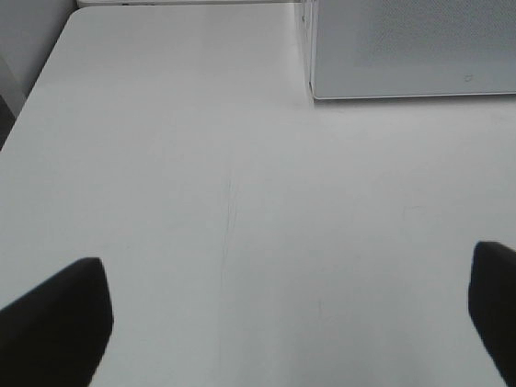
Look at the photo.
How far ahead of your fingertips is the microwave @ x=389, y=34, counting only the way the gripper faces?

Approx. 15.8 in.

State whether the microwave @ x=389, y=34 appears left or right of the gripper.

Right.

